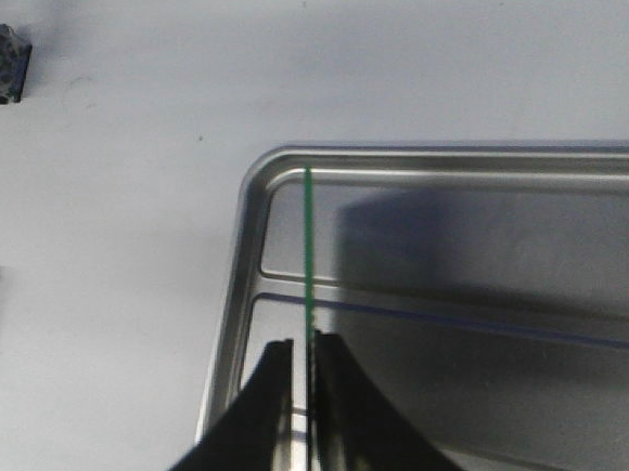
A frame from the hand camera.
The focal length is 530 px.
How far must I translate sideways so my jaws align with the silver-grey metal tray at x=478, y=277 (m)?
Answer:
Right: 0.055 meters
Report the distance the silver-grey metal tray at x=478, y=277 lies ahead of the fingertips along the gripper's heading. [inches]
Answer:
~2.2 inches
